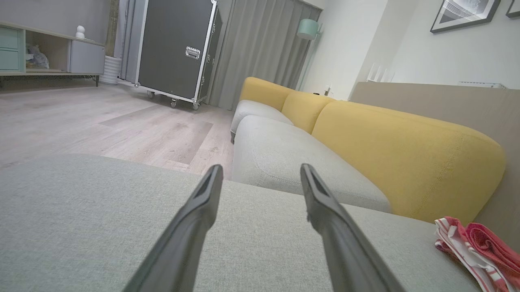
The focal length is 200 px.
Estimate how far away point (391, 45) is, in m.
1.711
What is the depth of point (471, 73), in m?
1.111
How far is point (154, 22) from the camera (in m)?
2.099
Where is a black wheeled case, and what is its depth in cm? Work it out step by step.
Position in the image: (179, 49)
Edge pixels: (141, 45), (206, 55)
Size in the image = √((206 − 141)² + (55 − 45)²) = 66 px
Real size ≈ 70.9 cm
Distance = focal length × real size ÷ size in the image = 200 × 70.9 ÷ 66 = 214.8 cm
